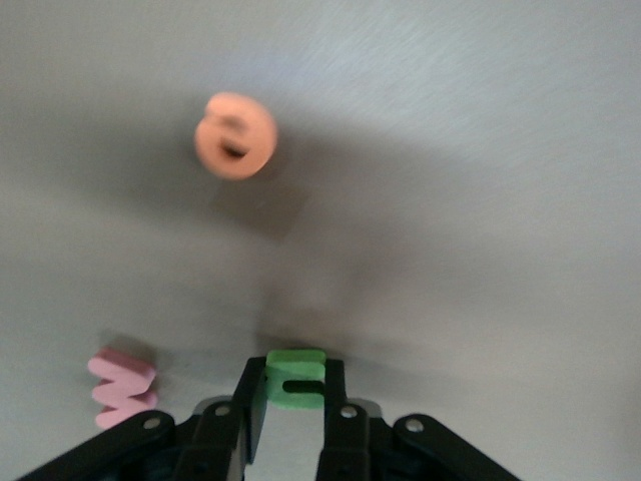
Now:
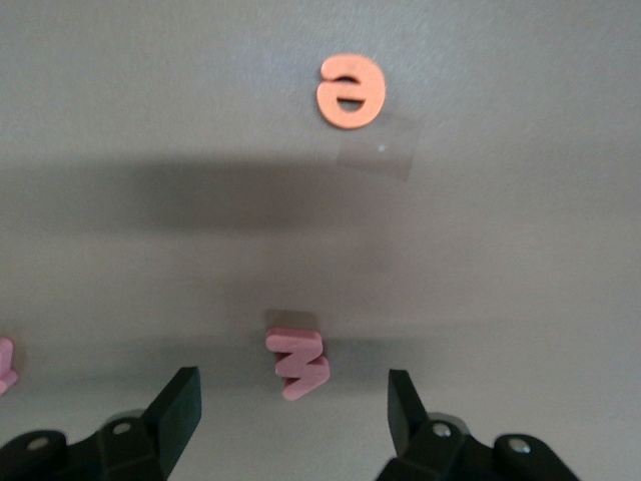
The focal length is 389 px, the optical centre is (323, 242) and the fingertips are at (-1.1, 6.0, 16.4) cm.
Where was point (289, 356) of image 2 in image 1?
[110, 384]
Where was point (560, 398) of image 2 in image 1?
out of view
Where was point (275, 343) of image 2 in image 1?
[99, 366]
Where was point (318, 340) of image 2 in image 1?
[149, 376]
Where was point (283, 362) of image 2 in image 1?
[103, 388]
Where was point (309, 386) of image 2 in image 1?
[126, 419]
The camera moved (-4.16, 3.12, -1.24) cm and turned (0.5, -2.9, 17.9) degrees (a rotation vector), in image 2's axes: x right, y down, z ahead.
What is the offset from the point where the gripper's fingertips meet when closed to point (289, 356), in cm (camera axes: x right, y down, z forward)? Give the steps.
Match in image 1: (110, 384)
Lens distortion: small
Without the rotation = (110, 384) rotated by (-0.5, 2.9, -17.9) degrees = (187, 439)
Shift in x = 187 - 289 = -102 px
Pixels from centre = 187 - 323 = -136 px
Depth = (focal length × move right - pixels from centre × move ahead) / shift = (389 × (-4.16) - (-136) × (-1.24)) / (-102) = (-1618.24 - 168.64) / (-102) = -1786.88 / (-102) = 17.5 cm
Right of the camera = (x - centre x) × depth / focal length = (289 - 323) × 17.5 / 389 = -1.5 cm
Down from the camera = (y - centre y) × depth / focal length = (356 - 242) × 17.5 / 389 = 5.1 cm
From the fingertips = (right, down, depth) - fingertips = (-1.5, 5.1, 17.5) - (-1.1, 6.0, 16.4) = (-0.4, -0.9, 1.1) cm
Between the fingers? maybe
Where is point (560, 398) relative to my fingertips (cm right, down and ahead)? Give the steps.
Match in image 1: out of view, so can't triangulate
Depth by eye ≈ 19.4 cm
Right of the camera ≈ 12.0 cm
Down from the camera ≈ 7.9 cm
From the fingertips = (right, down, depth) - fingertips = (12.0, 7.9, 19.4) - (-1.1, 6.0, 16.4) = (13.1, 1.9, 3.0) cm
Between the fingers? no
